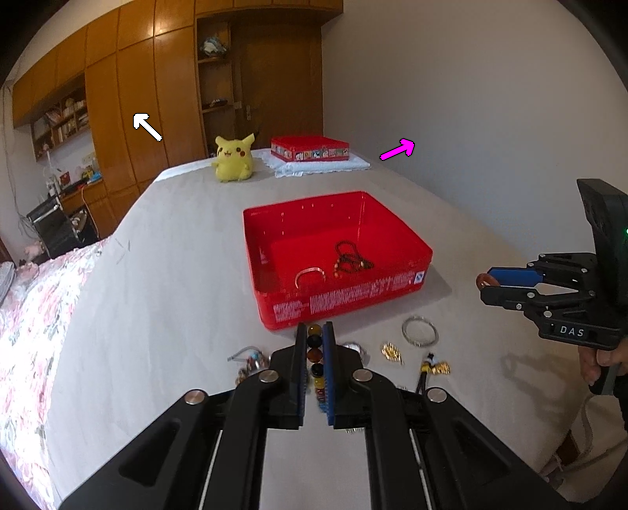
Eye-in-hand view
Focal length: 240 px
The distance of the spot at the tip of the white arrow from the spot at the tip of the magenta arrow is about 88.4 inches.
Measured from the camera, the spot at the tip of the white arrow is 53.3 inches away.
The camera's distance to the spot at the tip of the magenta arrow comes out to 52.6 inches.
